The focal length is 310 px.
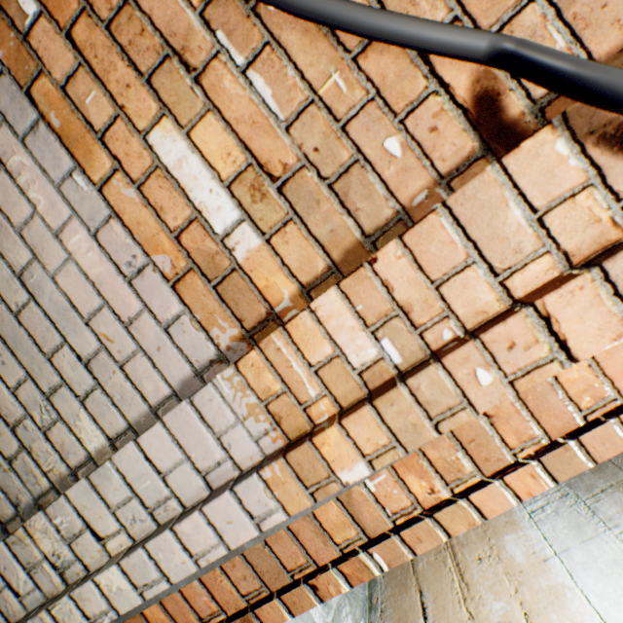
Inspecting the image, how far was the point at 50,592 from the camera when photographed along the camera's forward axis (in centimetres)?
89

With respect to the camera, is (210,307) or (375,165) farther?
(210,307)

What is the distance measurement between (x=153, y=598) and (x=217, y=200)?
1.31m

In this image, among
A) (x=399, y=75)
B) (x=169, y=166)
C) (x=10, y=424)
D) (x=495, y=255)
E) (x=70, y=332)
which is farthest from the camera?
(x=10, y=424)

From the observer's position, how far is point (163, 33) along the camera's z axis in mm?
709

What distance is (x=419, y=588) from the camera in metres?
2.32

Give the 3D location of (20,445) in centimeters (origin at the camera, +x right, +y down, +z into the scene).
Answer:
(-91, 42, 98)

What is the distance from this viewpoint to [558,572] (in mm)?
1858

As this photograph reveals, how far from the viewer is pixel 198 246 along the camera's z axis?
30.6 inches

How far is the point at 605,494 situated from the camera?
2045 millimetres

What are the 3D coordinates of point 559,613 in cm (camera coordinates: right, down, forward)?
(135, 165, 170)

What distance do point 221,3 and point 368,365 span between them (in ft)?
2.73

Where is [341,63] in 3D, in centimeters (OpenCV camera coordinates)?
(6, -50, 63)

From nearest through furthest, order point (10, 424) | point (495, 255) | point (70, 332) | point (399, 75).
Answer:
point (495, 255) < point (399, 75) < point (70, 332) < point (10, 424)

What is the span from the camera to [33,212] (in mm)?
854

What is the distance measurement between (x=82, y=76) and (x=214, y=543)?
1156 millimetres

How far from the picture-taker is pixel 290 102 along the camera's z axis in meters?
0.67

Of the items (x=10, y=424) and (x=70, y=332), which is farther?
(x=10, y=424)

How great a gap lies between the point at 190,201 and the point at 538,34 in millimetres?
753

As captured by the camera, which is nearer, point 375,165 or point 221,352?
point 375,165

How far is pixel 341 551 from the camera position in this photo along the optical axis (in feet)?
3.16

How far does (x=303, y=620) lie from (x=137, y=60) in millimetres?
3020

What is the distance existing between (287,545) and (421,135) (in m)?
1.19
